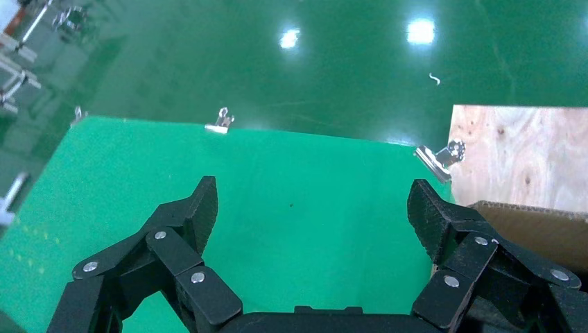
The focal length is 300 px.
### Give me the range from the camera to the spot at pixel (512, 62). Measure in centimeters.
50.5 centimeters

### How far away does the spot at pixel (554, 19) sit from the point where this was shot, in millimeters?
508 millimeters

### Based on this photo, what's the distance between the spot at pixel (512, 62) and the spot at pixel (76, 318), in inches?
25.2 inches

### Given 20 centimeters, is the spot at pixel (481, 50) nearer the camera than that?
No

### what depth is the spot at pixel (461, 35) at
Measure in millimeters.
549 millimeters

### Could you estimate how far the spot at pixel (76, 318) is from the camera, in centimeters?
7.2 centimeters

